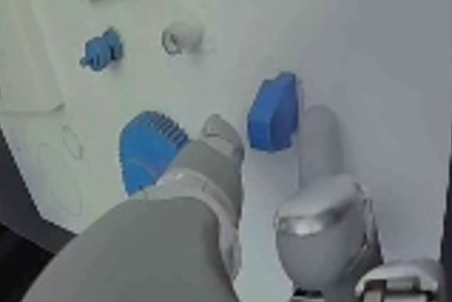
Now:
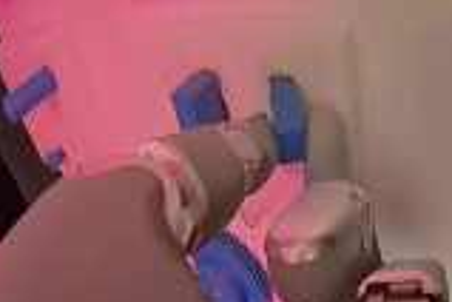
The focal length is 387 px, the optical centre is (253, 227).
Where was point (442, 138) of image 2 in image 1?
out of view
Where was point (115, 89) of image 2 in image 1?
out of view
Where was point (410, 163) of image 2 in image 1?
out of view
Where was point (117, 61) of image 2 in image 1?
out of view
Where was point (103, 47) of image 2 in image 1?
out of view
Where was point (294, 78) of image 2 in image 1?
out of view
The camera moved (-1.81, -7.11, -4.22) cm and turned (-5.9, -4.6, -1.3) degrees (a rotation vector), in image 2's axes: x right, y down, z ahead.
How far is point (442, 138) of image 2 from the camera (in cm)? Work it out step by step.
Match in image 1: out of view, so can't triangulate
Estimated depth: about 11.6 cm
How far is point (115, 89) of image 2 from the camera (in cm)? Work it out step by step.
Match in image 1: out of view, so can't triangulate
Estimated depth: about 21.9 cm
